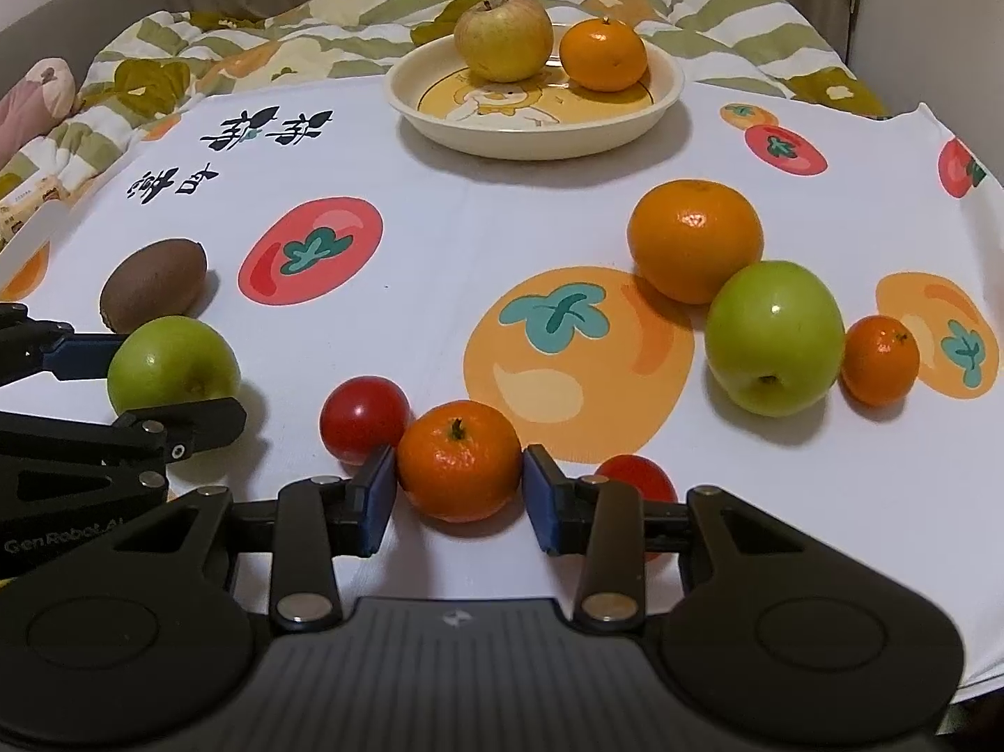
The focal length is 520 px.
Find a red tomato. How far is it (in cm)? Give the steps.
Location: (363, 416)
Edges: (321, 441), (405, 395)
Apparent span = √((405 − 321)² + (441 − 395)²) = 96 px
True span ≈ 3.3 cm
Depth = focal length × true span ÷ apparent span = 520 × 3.3 ÷ 96 = 17.9 cm
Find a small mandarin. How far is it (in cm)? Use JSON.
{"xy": [458, 459], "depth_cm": 13.1}
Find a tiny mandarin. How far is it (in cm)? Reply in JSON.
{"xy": [879, 359], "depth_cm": 14.8}
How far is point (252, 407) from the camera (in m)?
0.205
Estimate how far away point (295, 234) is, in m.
0.278
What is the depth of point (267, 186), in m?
0.318
